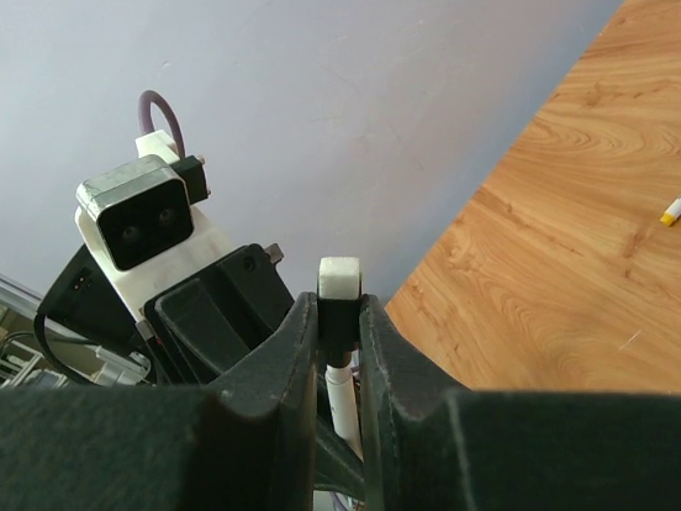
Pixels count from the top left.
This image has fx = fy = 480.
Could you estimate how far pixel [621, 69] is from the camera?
57.9 cm.

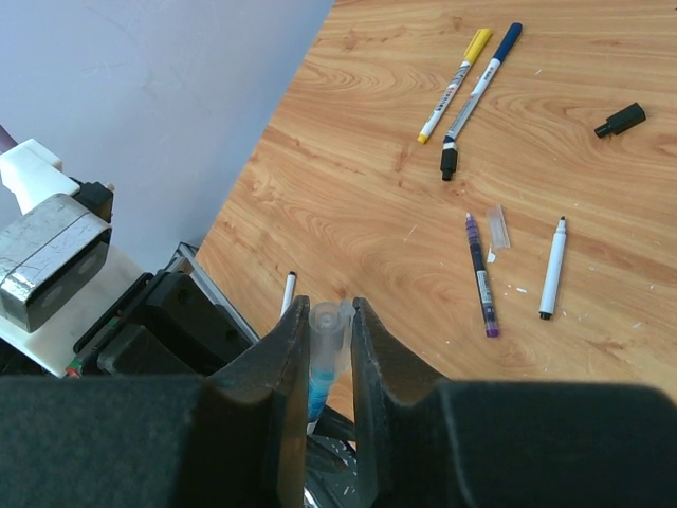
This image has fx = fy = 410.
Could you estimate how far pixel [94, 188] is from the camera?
17.1 cm.

